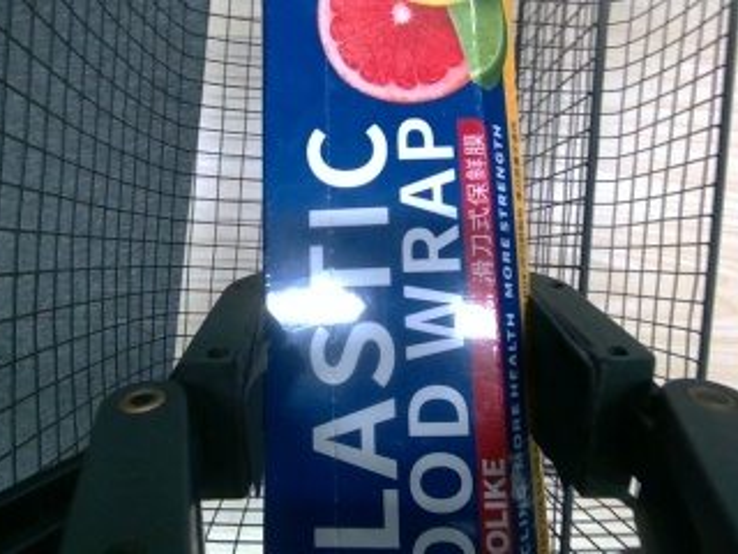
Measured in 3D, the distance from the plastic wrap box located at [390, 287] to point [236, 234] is 25.2cm.
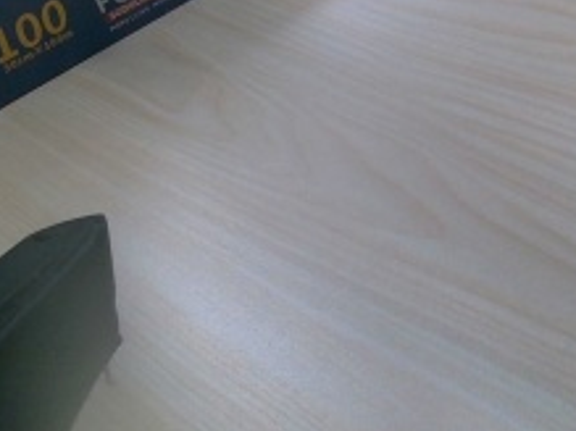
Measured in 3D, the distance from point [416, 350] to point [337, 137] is 9.3cm.
